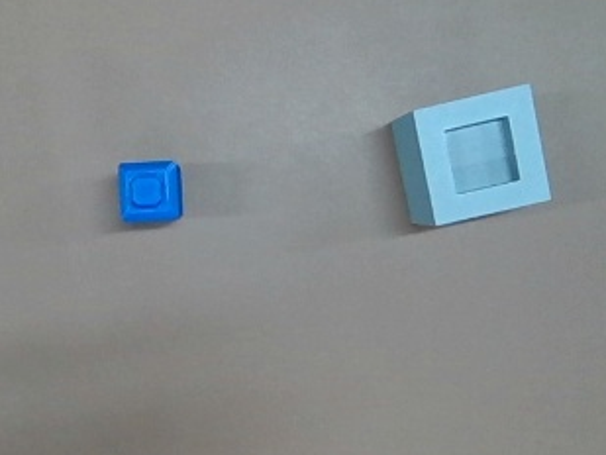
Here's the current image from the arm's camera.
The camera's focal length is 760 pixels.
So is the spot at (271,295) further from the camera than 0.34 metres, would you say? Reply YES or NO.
YES
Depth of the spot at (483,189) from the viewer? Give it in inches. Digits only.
23.8
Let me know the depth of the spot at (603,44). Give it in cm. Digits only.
68.9
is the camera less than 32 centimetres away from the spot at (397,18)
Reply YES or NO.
NO
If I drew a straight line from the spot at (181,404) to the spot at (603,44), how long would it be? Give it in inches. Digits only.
18.8
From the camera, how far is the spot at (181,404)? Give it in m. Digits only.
0.659
